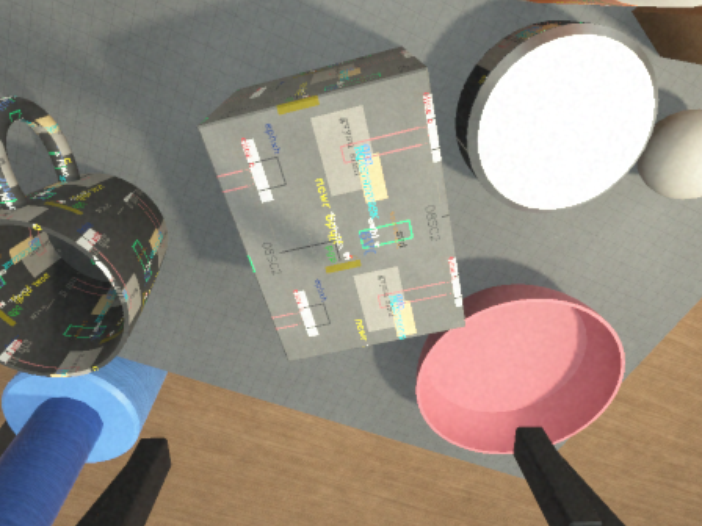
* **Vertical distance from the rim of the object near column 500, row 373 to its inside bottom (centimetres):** 2.7
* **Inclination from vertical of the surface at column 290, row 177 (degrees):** 90
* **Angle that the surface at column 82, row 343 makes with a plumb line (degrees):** 4
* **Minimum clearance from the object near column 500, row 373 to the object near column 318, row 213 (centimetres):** 2.8
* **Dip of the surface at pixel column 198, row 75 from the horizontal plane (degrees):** 0
